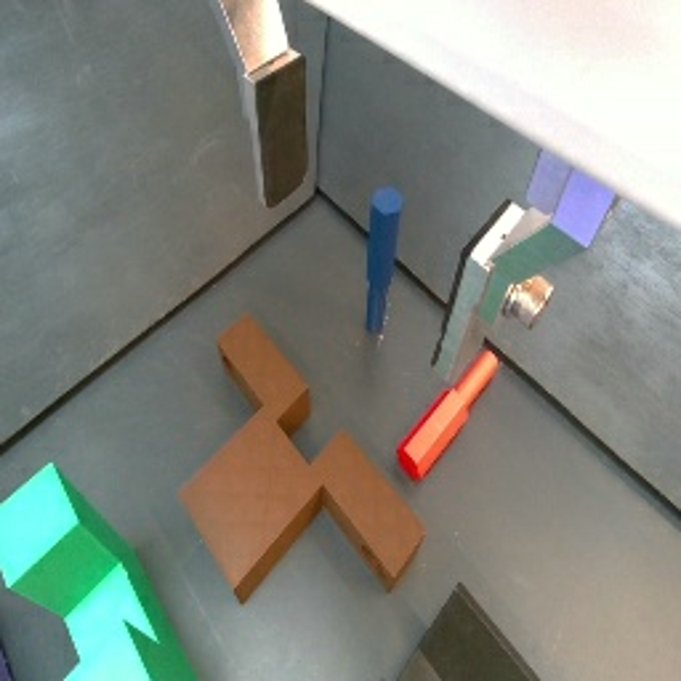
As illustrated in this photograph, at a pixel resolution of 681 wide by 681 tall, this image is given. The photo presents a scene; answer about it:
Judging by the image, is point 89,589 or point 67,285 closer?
point 89,589

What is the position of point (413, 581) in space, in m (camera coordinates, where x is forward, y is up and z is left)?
(0.266, -0.114, -0.052)

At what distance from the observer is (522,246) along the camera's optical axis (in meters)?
0.10

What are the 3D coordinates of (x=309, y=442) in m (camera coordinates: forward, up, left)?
(0.310, -0.055, 0.017)

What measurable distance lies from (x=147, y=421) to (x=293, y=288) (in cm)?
14.9

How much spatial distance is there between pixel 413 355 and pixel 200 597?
207 mm

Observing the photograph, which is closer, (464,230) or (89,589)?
(89,589)

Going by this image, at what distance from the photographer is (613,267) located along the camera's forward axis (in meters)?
0.28

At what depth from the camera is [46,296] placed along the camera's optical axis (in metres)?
0.31

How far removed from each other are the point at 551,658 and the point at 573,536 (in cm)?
6.3

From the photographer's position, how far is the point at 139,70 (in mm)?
328

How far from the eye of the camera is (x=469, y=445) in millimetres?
309

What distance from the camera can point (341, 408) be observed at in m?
0.32

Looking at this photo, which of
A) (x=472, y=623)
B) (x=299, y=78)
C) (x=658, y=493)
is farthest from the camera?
(x=658, y=493)

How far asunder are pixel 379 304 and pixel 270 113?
0.701ft

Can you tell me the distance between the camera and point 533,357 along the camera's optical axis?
12.85 inches

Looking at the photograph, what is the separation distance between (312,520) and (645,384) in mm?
238

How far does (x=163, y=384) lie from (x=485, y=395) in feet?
0.84

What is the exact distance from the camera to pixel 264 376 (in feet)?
0.98

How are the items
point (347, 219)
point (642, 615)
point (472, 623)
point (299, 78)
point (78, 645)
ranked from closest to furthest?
point (299, 78)
point (78, 645)
point (472, 623)
point (642, 615)
point (347, 219)

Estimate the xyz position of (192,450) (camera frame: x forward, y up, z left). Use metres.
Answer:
(0.307, -0.060, 0.103)

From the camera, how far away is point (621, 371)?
0.29 meters

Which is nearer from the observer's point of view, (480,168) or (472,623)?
(472,623)
